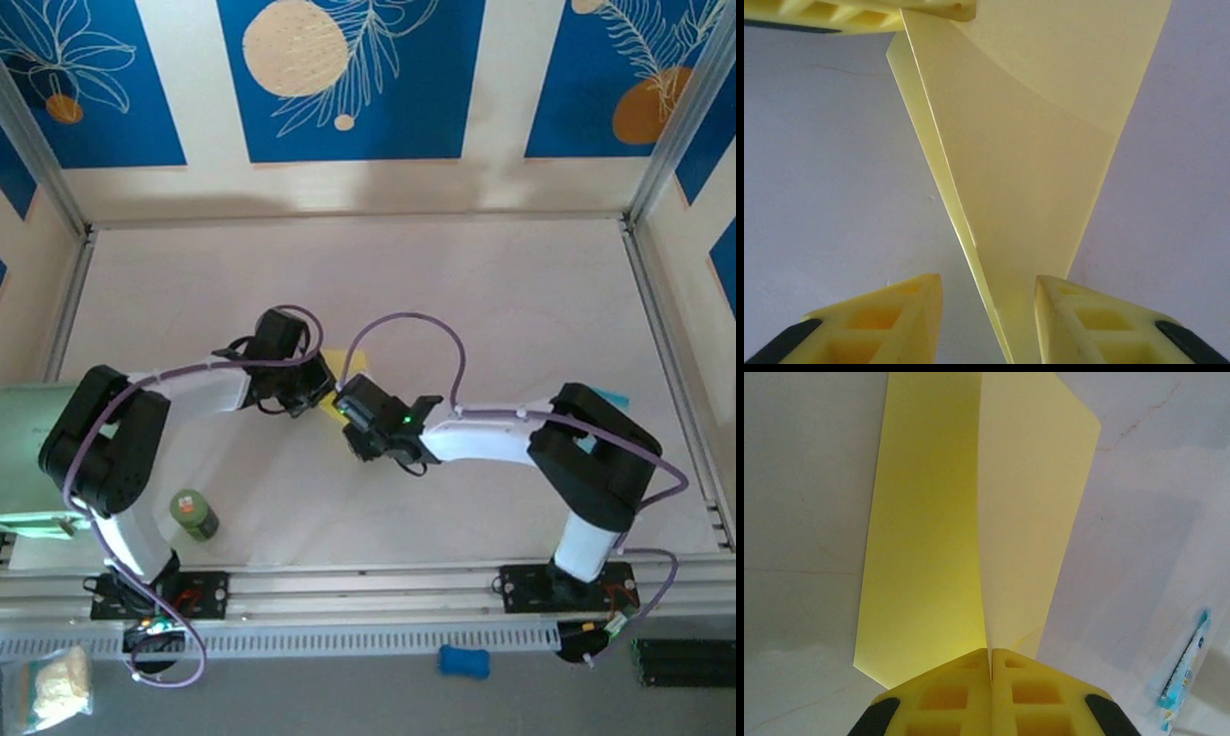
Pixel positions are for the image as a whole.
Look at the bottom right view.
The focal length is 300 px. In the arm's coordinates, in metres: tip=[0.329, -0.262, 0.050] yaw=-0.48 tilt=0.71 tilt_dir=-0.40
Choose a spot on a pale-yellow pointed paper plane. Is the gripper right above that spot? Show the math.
Pale-yellow pointed paper plane: at (973, 525)
Going straight down, the gripper lands at: (969, 645)
Gap right in the picture ≈ 0.004 m
Gap up in the picture ≈ 0.042 m
Picture right, in the arm's axes = (cos(yaw), sin(yaw)) = (cos(-0.48), sin(-0.48)) = (0.887, -0.462)
Picture up, in the arm's axes = (-sin(yaw), cos(yaw)) = (0.462, 0.887)
Move = gap right · picture right + gap up · picture up = 0.004 · (0.887, -0.462) + 0.042 · (0.462, 0.887) = (0.023, 0.035) m
Target = tip + move = (0.329, -0.262) + (0.023, 0.035) = (0.352, -0.227) m
Distance to move = √(0.023² + 0.035²) = 0.042 m
Lined up (within 0.02 m)? 0.042 ≥ 0.02, so no
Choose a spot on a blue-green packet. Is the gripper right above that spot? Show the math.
Blue-green packet: at (1184, 664)
Going straight down, the gripper lands at: (969, 645)
Gap right in the picture ≈ 0.344 m
Gap up in the picture ≈ -0.223 m
Picture right, in the arm's axes = (cos(yaw), sin(yaw)) = (cos(-0.48), sin(-0.48)) = (0.887, -0.462)
Picture up, in the arm's axes = (-sin(yaw), cos(yaw)) = (0.462, 0.887)
Move = gap right · picture right + gap up · picture up = 0.344 · (0.887, -0.462) + (-0.223) · (0.462, 0.887) = (0.202, -0.357) m
Target = tip + move = (0.329, -0.262) + (0.202, -0.357) = (0.531, -0.619) m
Distance to move = √(0.202² + (-0.357)²) = 0.410 m
Lined up (within 0.02 m)? 0.410 ≥ 0.02, so no
